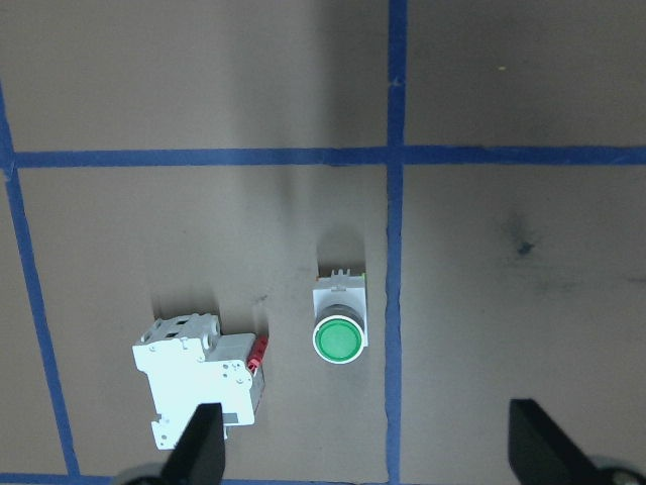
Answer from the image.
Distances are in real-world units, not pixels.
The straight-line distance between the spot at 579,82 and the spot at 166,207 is 24.9 centimetres.
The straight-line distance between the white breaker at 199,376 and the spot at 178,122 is 14.8 centimetres.
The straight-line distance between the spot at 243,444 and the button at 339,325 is 14.8 centimetres.
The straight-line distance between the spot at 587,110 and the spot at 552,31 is 4.7 centimetres.
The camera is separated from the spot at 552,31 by 24.9 centimetres.
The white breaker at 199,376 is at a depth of 26.9 centimetres.
